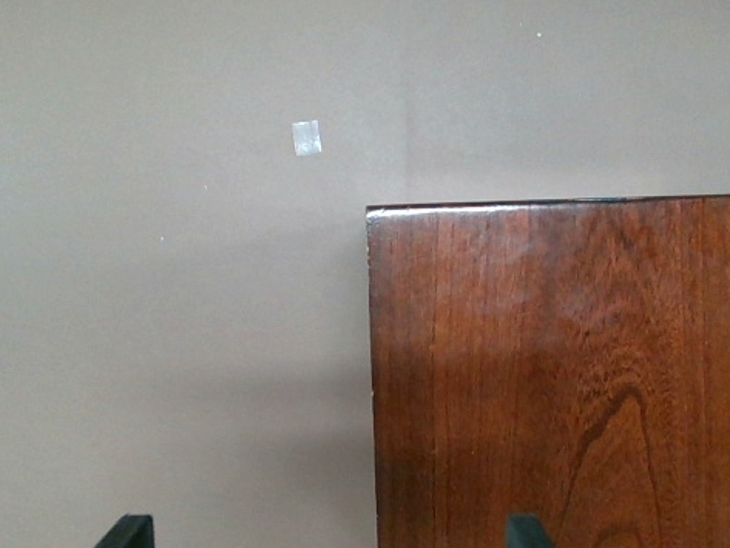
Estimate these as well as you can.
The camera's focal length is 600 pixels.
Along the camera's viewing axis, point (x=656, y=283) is 35.4 cm out.
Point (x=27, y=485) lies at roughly 58.7 cm from the camera.
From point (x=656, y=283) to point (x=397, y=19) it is 33.9 cm.
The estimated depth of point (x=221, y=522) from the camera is 58.4 cm.
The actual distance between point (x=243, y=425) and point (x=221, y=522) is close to 10.4 cm.
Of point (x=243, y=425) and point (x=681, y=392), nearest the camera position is point (x=681, y=392).
